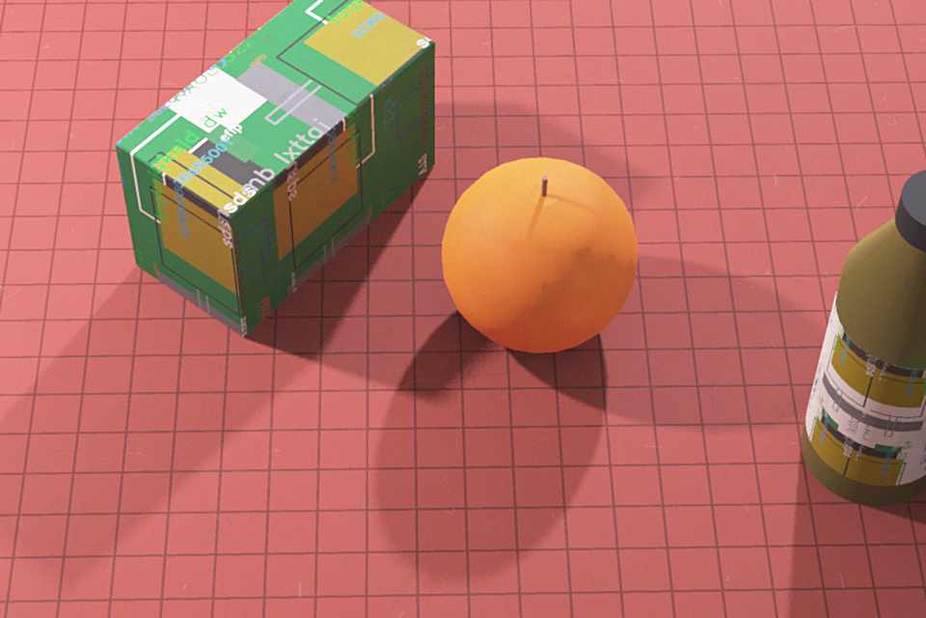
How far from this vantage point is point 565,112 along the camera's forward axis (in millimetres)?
964

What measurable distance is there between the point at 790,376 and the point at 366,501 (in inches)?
7.53

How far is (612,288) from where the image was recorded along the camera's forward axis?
832 mm

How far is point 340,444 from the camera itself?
842 mm

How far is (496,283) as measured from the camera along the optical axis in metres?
0.823

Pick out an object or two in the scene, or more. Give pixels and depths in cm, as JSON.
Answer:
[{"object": "box", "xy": [279, 155], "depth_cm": 83.6}]

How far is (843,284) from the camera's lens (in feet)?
2.490

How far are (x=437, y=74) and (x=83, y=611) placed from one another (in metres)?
0.327

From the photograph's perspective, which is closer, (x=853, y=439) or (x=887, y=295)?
(x=887, y=295)

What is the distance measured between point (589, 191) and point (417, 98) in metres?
0.103

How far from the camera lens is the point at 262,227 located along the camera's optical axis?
0.840 metres

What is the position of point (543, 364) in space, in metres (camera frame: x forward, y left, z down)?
(0.870, -0.035, 0.024)

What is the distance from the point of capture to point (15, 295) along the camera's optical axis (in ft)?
2.918

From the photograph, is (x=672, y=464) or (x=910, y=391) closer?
(x=910, y=391)

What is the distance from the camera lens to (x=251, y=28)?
0.997 m

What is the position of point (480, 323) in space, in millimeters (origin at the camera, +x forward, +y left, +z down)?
(843, -7, 6)

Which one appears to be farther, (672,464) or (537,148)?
(537,148)

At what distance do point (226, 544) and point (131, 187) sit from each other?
15.8 cm
